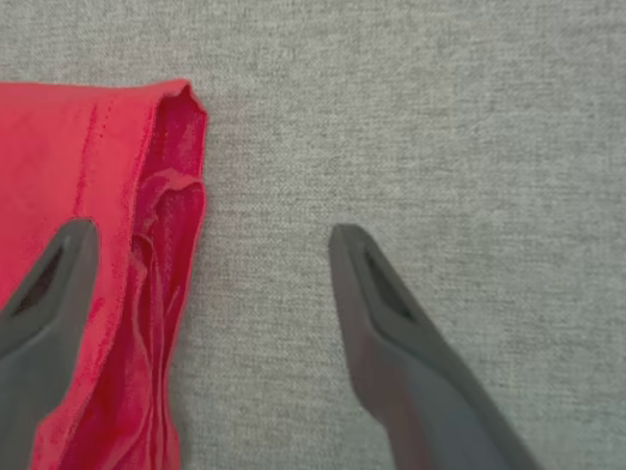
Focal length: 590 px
Where along the depth axis is pixel (0, 101), counting from the camera? Answer in a sentence. I'd estimate 16 centimeters.
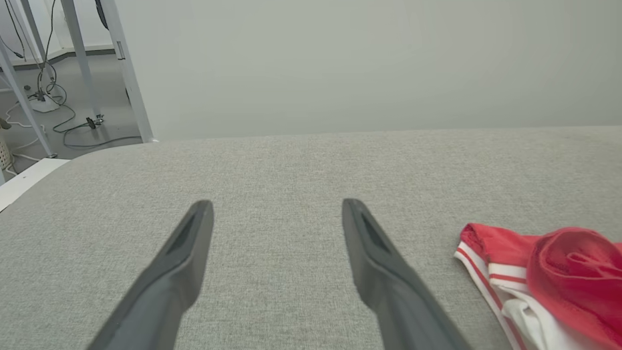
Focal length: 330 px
Where along the depth axis is pixel (533, 77), counting from the camera? Answer in a sentence. I'd estimate 65 centimeters.
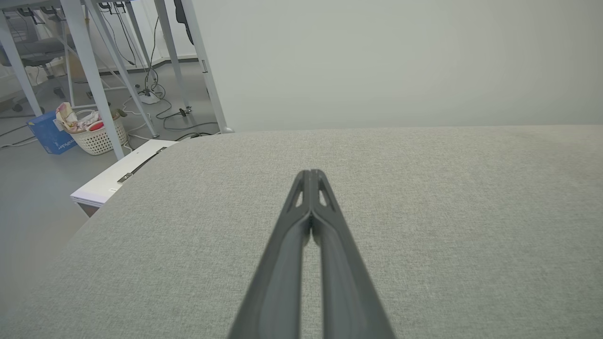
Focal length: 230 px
Where along the depth axis is pixel (345, 76), counting from the camera? Answer in a sentence. I'd estimate 61 centimeters.
